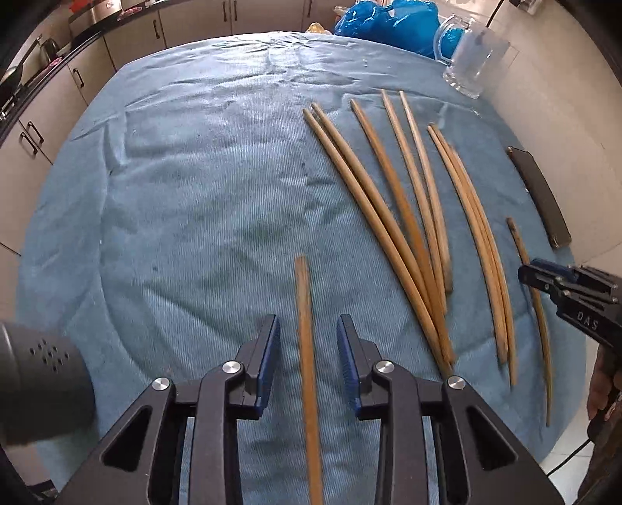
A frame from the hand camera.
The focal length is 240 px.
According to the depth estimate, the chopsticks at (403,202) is 158mm from the camera.
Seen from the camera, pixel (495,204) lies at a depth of 188mm.
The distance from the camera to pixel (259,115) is 183mm.
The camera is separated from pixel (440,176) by 185mm.
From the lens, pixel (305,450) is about 104mm away.
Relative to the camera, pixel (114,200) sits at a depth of 140mm.
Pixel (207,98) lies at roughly 188mm from the camera.
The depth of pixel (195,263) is 133mm.
